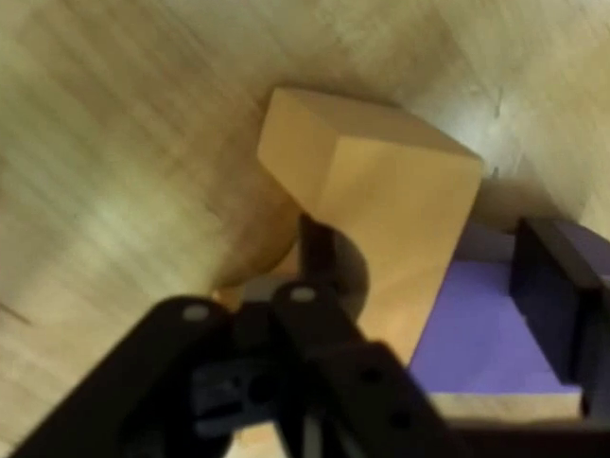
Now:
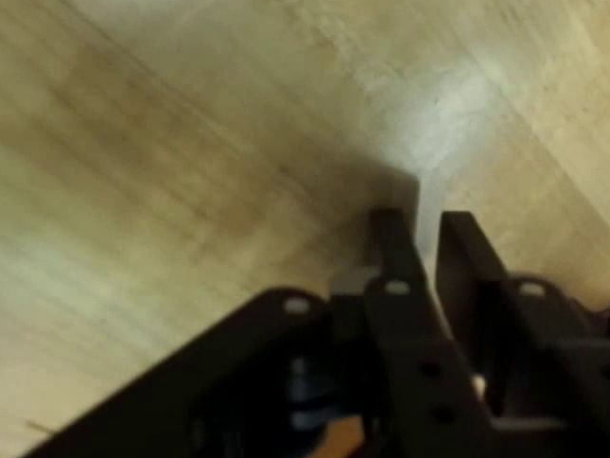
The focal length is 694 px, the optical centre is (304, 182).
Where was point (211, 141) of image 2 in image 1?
[194, 62]
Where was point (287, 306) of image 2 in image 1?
on the gripper
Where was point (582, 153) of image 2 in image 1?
[542, 139]
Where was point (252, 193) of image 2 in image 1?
[226, 119]
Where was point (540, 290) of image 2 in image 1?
on the gripper
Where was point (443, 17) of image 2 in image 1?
out of view
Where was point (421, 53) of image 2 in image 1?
[398, 14]
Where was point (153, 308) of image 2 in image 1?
[122, 211]
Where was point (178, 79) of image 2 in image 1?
out of view
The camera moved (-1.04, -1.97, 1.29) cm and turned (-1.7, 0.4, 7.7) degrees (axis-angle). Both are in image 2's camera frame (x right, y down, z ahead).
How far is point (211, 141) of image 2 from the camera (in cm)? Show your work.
Match in image 1: (194, 62)
Lens distortion: small
With the camera's turn undone = (194, 62) rotated by (1.7, -0.4, -7.7) degrees = (172, 57)
Disparity in y = 57 − 141 = -84 px
Pixels from centre = 57 − 182 = -125 px
Depth = (focal length × move down − pixels from centre × move ahead) ÷ disparity = (694 × (-1.97) − (-125) × 1.29) ÷ (-84) = (-1367.18 − (-161.25)) ÷ (-84) = -1205.93 ÷ (-84) = 14.4 cm
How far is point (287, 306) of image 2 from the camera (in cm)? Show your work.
Match in image 1: it moves with the camera, so can't triangulate
Estimated depth ≈ 11.7 cm
